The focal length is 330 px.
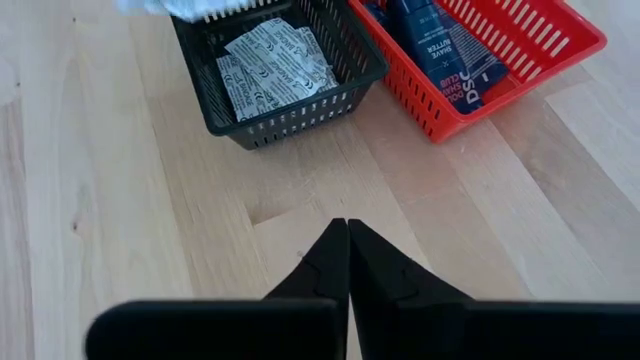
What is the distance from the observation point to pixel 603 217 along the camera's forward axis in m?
0.208

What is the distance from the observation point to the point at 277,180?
0.225 meters

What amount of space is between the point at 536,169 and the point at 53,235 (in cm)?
32.9

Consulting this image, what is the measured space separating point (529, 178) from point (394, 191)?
93mm

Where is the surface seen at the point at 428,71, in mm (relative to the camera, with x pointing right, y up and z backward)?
(73, 71, -215)

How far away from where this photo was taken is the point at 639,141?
0.747 ft

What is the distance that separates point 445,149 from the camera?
0.230 metres

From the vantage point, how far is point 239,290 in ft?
0.646

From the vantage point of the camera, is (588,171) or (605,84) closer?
(588,171)

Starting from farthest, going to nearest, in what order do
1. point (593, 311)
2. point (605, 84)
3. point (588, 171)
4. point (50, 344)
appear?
1. point (605, 84)
2. point (588, 171)
3. point (50, 344)
4. point (593, 311)

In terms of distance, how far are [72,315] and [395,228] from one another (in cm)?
20.5

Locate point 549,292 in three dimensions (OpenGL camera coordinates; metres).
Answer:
(0.137, -0.068, -0.191)

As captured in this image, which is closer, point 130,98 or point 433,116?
point 433,116

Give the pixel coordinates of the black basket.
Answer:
(345, 84)

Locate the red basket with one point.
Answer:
(560,54)

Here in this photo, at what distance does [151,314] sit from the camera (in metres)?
0.034

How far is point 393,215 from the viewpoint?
0.697 feet

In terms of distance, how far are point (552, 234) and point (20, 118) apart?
393 mm

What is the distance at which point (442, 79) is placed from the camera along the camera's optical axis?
0.713ft
